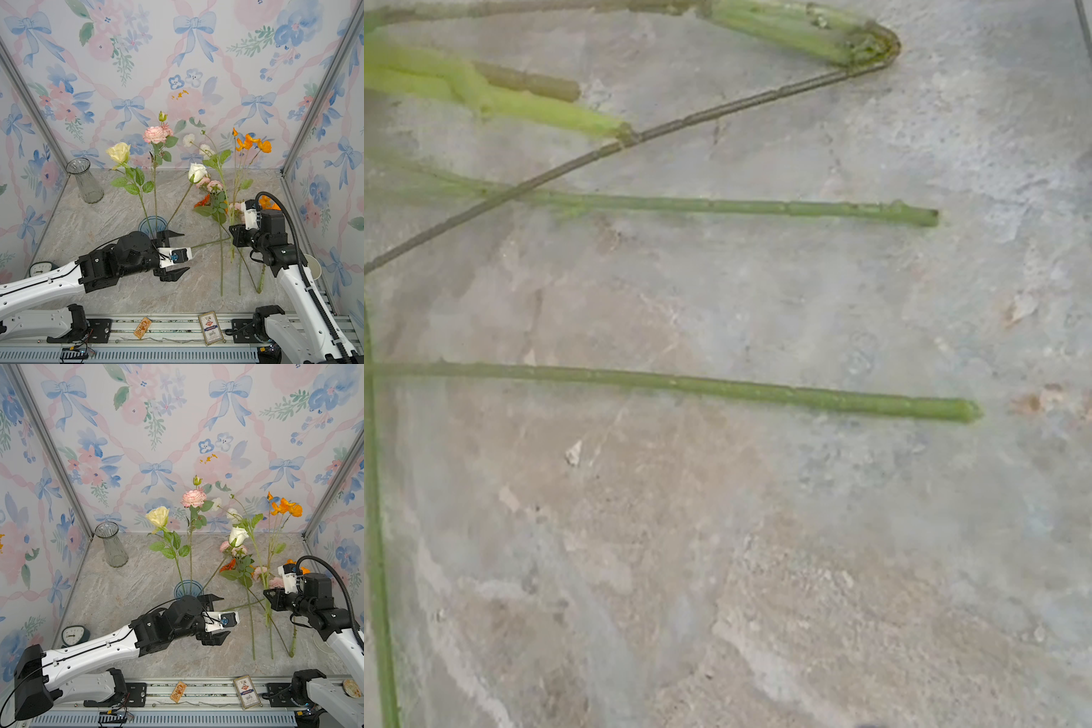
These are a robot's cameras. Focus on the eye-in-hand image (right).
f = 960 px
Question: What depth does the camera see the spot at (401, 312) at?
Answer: Maybe 41.0 centimeters.

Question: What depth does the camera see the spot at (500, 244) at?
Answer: Maybe 41.5 centimeters.

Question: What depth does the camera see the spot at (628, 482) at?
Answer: Maybe 36.5 centimeters.

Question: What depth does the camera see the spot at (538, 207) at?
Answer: Maybe 41.7 centimeters.

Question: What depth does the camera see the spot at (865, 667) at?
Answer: Maybe 33.3 centimeters.

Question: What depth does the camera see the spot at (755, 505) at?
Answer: Maybe 35.5 centimeters.

